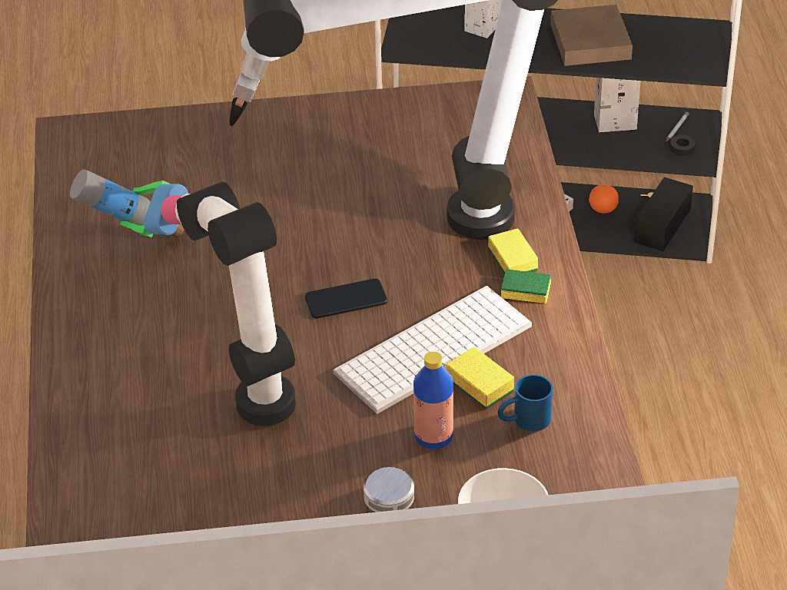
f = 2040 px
In this image, the depth of the sponge near (480, 378) is roughly 3.61 m.
Point (738, 524) sits 4.58 m from the camera.
The direct distance between the sponge near (480, 378) and the phone near (346, 298) works out to 0.35 m.
